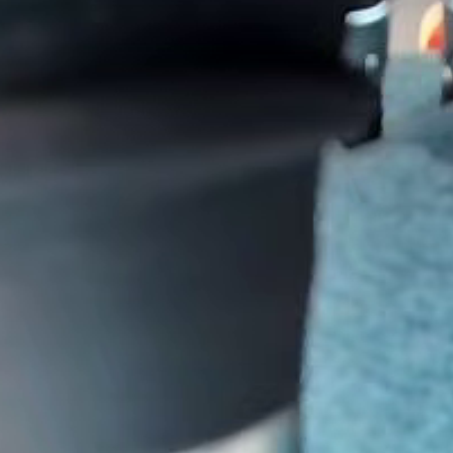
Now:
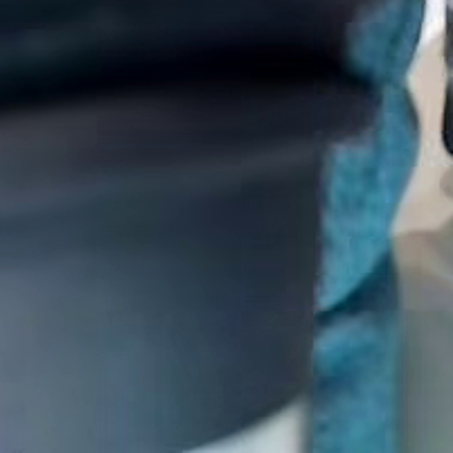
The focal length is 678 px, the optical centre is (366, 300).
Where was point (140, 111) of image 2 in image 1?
on the gripper
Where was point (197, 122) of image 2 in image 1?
on the gripper
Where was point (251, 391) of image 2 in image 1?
on the gripper
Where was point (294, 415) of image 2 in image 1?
on the gripper
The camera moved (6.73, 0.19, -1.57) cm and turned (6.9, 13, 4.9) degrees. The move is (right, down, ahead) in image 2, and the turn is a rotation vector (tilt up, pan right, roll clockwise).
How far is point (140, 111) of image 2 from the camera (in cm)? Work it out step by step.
Match in image 1: it moves with the camera, so can't triangulate
Depth by eye ≈ 5.0 cm
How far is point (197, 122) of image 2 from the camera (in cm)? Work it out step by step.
Match in image 1: it moves with the camera, so can't triangulate
Depth by eye ≈ 5.2 cm
